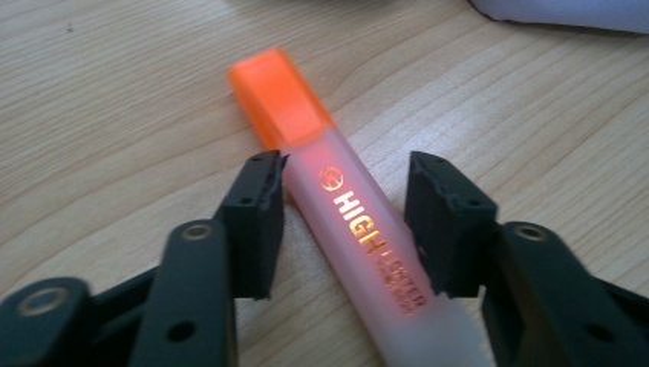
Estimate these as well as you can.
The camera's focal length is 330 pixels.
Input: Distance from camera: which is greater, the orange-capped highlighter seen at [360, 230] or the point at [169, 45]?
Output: the point at [169, 45]
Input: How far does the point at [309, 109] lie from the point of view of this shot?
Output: 10.8 centimetres
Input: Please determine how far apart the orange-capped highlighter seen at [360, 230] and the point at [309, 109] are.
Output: 4.2 centimetres
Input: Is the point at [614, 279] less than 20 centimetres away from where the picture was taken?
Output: yes
